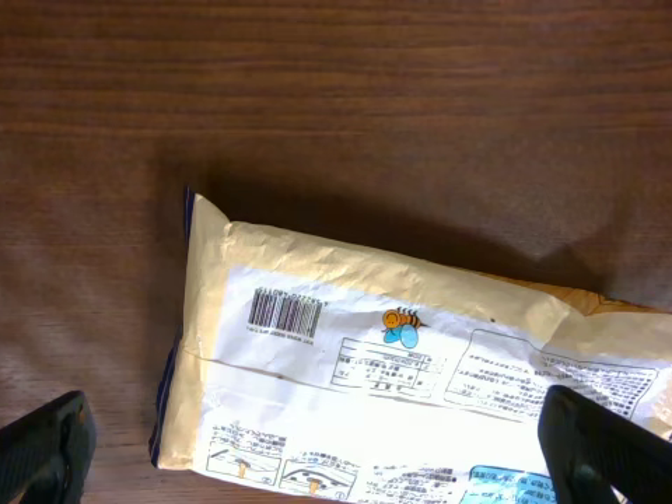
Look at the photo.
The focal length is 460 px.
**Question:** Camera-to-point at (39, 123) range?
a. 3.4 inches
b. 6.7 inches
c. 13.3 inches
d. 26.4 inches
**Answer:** b. 6.7 inches

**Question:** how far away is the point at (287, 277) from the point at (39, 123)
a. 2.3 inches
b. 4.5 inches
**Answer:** b. 4.5 inches

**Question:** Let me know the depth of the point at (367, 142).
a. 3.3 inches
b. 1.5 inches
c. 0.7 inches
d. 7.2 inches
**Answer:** d. 7.2 inches

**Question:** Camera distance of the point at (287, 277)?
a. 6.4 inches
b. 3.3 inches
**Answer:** a. 6.4 inches

